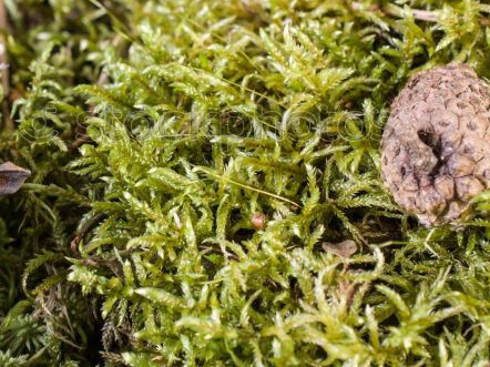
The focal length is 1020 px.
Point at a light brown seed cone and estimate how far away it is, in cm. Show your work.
Position in the image: (446, 143)
Edges: (421, 223), (468, 67)
Span in the image = sqrt((468 - 421)**2 + (223 - 67)**2) = 163 px
Real span ~ 2.2 cm
Depth = focal length * real span / span in the image = 1020 * 2.2 / 163 = 13.8 cm
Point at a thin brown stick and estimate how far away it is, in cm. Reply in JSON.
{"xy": [2, 27], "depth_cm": 18.0}
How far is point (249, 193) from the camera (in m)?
0.15
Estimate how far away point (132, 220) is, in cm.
14.9
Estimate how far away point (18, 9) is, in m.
0.18
